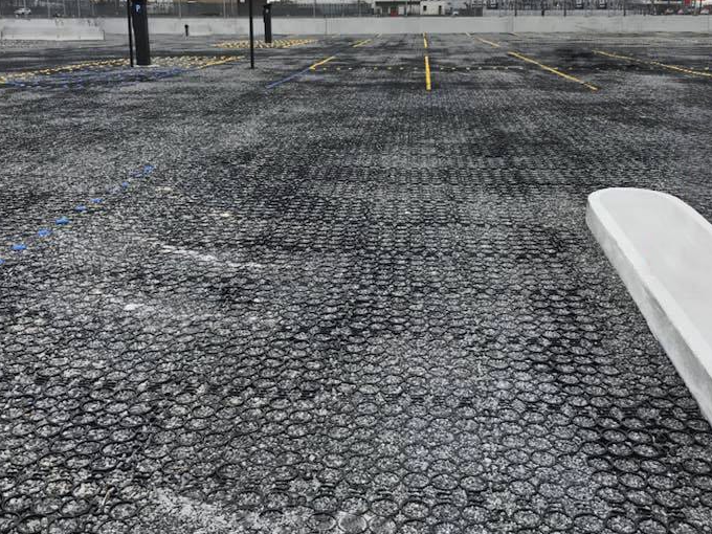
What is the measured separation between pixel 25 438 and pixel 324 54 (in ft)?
94.0

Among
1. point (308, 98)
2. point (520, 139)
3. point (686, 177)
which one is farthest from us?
point (308, 98)

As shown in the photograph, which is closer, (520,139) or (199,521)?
(199,521)

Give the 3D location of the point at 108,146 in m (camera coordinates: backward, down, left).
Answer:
(-9.86, -1.61, 3.30)

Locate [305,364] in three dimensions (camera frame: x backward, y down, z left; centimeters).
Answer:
(-379, 50, 26)

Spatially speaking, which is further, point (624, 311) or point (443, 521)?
point (624, 311)

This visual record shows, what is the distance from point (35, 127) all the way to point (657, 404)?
1058 cm

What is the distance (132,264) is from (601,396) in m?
3.33

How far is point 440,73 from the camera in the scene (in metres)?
21.1

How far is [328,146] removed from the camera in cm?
1001

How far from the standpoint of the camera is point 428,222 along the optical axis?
21.1 feet

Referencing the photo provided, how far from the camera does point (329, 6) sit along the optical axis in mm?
75625

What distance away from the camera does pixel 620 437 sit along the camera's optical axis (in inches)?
125

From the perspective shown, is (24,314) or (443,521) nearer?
(443,521)

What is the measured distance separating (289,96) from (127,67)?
9223 mm

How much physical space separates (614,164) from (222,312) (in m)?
6.05

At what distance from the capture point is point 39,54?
28965mm

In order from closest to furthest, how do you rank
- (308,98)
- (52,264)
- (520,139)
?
1. (52,264)
2. (520,139)
3. (308,98)

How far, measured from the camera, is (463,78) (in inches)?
778

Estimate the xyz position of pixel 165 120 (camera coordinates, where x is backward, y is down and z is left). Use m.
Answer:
(-12.03, -2.38, 3.09)

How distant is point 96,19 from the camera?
2136 inches

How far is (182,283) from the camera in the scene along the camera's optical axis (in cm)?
494

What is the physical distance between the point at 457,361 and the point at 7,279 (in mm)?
3110
